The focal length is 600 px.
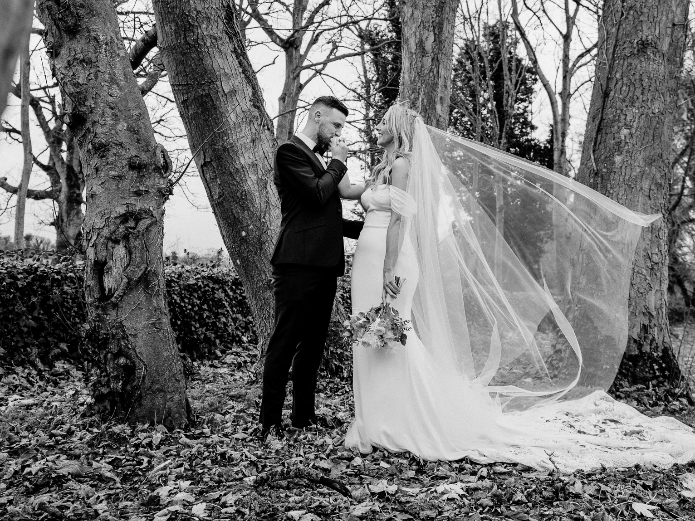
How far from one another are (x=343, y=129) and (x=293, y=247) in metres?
1.26

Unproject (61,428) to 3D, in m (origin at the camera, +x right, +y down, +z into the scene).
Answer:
(-2.16, 1.27, 4.56)

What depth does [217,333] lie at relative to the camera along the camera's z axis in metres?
9.88

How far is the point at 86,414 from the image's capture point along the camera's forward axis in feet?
15.5

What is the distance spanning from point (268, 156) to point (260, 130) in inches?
10.6

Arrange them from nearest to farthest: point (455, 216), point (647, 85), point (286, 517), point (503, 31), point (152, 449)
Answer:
point (286, 517) < point (152, 449) < point (455, 216) < point (647, 85) < point (503, 31)

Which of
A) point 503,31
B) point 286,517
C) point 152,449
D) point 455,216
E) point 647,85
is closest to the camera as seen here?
point 286,517

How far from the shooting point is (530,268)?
18.6 feet

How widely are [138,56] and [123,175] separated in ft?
13.1

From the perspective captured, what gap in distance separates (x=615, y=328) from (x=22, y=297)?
7.05 metres

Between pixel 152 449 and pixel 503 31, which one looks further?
pixel 503 31

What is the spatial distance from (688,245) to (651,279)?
2381cm

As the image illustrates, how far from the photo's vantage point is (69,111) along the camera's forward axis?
4.62m

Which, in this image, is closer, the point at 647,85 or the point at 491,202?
the point at 491,202

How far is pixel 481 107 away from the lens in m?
17.6

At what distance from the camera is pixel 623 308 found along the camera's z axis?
5786 mm

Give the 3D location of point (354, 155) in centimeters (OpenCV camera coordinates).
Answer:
(19, -280, 1609)

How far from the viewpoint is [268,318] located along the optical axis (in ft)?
21.0

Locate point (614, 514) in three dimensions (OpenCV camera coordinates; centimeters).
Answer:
(162, 154, 365)

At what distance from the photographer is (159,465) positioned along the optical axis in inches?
153

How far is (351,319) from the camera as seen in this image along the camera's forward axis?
15.7ft

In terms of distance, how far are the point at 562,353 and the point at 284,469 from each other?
3.05 meters

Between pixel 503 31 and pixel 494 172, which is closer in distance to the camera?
pixel 494 172
